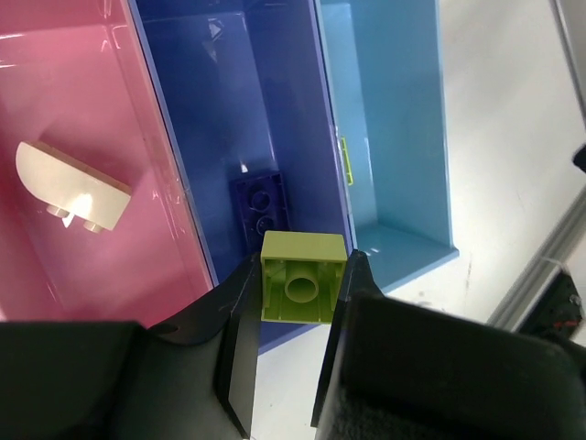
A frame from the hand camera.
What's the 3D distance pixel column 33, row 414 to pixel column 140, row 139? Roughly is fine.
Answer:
18 centimetres.
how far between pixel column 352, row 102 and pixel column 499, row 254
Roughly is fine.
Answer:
24 centimetres.
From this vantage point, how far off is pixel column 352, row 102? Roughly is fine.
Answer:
25 centimetres.
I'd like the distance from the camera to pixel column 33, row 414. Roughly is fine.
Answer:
3 centimetres.
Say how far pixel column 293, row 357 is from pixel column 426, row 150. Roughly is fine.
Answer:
18 centimetres.
